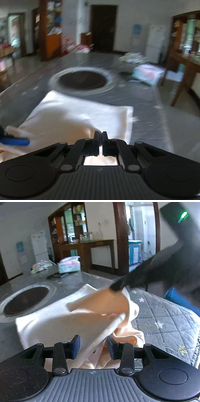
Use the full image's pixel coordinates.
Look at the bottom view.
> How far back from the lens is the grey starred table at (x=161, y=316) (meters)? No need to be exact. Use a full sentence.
The distance between the lens and the grey starred table at (x=161, y=316) is 0.27 meters.
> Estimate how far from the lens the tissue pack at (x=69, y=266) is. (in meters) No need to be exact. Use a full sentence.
The camera is separated from the tissue pack at (x=69, y=266) by 0.59 meters.
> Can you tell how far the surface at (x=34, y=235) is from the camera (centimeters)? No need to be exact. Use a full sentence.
In this image, the depth of the surface at (x=34, y=235) is roughly 286 centimeters.
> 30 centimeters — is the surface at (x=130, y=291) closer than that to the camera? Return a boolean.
false
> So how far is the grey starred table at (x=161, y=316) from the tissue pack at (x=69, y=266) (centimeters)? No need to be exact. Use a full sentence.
The grey starred table at (x=161, y=316) and the tissue pack at (x=69, y=266) are 51 centimeters apart.
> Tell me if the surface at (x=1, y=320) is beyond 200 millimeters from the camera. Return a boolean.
true
